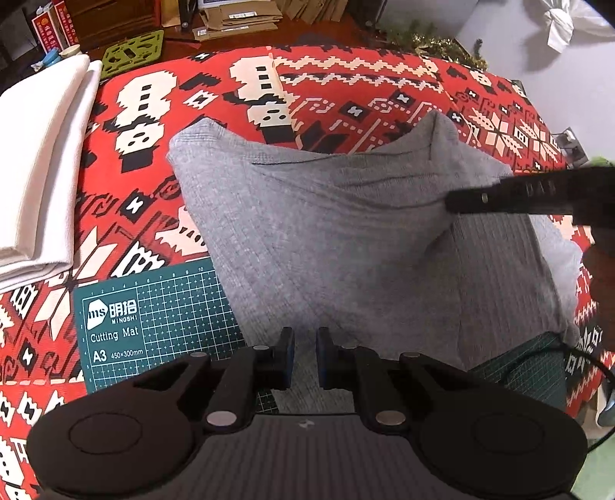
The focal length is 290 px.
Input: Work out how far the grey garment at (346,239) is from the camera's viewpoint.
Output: Its depth is about 20 centimeters.
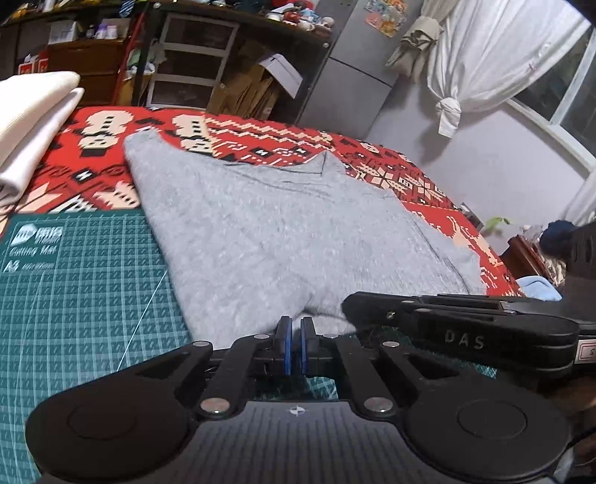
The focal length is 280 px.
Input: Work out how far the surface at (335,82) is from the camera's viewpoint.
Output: Its depth is about 136 centimeters.
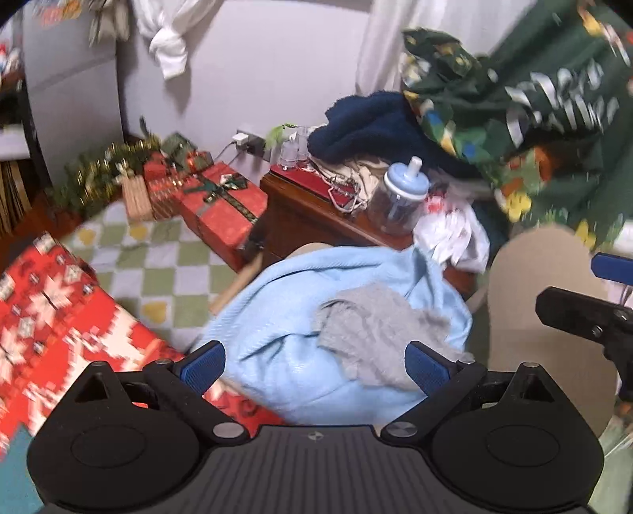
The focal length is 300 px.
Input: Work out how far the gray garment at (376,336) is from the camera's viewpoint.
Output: Its depth is about 37 centimeters.
